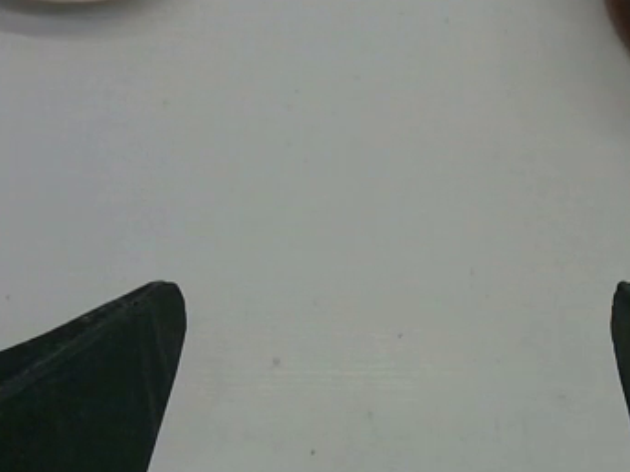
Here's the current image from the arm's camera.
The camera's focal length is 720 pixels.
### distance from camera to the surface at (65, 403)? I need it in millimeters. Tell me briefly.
The surface at (65, 403) sits 108 mm from the camera.

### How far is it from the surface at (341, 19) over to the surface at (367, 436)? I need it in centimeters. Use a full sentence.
The vector from the surface at (341, 19) to the surface at (367, 436) has a length of 31.6 cm.

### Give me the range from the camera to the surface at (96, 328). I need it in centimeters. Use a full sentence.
The distance from the camera to the surface at (96, 328) is 11.9 cm.

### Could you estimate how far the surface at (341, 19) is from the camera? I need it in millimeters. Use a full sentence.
Measured from the camera, the surface at (341, 19) is 561 mm away.

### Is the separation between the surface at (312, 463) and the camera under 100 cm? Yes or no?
Yes.

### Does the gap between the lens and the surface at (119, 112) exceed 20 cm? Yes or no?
Yes.

